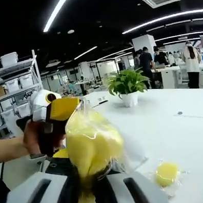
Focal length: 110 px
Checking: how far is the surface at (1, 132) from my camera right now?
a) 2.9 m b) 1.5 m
b)
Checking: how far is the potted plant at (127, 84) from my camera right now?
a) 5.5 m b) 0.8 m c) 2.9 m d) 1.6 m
b)
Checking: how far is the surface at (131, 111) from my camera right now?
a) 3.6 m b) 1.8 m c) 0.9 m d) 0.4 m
c)
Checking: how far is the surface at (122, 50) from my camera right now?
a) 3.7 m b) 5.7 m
b)
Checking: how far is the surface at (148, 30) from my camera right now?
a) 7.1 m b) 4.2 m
b)
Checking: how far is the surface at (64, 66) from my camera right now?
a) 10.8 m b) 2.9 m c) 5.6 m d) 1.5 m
c)
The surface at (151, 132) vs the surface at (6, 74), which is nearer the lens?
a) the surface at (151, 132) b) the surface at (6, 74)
a)
